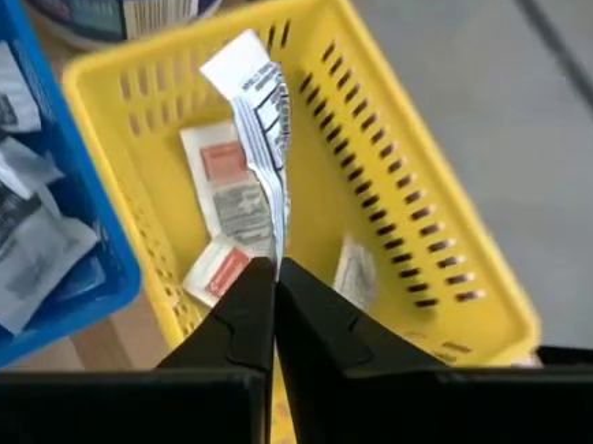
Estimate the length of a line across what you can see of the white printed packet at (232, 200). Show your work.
Real size ≈ 5.7 cm
Opposite edges: (211, 125), (245, 245)
Apparent size = √((245 − 211)² + (245 − 125)²) = 125 px
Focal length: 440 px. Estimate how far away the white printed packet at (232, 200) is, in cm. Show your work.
Distance = focal length × real size ÷ apparent size = 440 × 5.7 ÷ 125 = 20.1 cm
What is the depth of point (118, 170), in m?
0.153
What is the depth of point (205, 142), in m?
0.202
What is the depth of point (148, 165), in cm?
19.8
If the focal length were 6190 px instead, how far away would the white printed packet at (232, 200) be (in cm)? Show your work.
Distance = focal length × real size ÷ apparent size = 6190 × 5.7 ÷ 125 = 282.3 cm
